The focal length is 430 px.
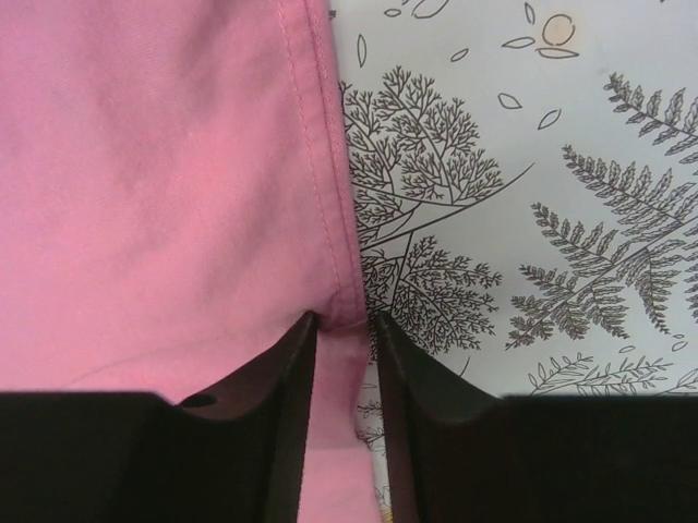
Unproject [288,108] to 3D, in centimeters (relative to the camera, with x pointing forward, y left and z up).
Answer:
(12.0, 1.7, 4.4)

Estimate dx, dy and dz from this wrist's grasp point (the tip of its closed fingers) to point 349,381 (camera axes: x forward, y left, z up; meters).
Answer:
(0.016, -0.001, -0.025)

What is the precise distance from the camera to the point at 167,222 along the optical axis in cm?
14.0

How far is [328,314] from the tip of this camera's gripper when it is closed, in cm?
0.7

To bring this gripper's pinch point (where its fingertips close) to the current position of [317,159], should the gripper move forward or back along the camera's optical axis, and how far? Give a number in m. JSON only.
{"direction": "back", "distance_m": 0.023}

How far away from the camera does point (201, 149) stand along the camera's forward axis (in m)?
0.128

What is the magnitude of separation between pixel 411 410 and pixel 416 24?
94 millimetres

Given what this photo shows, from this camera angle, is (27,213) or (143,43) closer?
(143,43)

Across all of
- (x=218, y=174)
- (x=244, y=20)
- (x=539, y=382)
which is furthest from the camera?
(x=539, y=382)

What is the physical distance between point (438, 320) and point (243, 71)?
0.328ft

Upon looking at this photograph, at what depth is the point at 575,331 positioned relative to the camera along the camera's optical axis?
0.483 ft

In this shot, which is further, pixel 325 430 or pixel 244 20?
pixel 325 430

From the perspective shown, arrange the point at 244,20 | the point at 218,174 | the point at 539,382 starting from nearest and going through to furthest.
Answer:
the point at 244,20 → the point at 218,174 → the point at 539,382

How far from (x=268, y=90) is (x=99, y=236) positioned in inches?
3.06

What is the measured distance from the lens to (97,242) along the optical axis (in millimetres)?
145

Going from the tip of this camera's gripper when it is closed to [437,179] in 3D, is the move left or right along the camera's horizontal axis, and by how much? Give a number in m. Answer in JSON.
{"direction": "right", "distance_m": 0.027}

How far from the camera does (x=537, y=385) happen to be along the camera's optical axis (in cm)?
15.9

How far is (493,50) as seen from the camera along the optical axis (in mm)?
110

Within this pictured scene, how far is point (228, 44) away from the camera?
4.48 inches

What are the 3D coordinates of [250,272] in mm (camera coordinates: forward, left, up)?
(146, 34, -2)

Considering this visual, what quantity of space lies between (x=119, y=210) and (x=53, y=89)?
3.8 cm

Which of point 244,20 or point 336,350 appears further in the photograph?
point 336,350

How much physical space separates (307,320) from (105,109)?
0.086 metres

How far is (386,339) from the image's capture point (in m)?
0.116

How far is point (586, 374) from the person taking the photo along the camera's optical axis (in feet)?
0.510

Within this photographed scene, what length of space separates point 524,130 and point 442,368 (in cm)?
7.1

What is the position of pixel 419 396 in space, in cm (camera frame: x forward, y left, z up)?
(7.6, -1.2, -2.3)
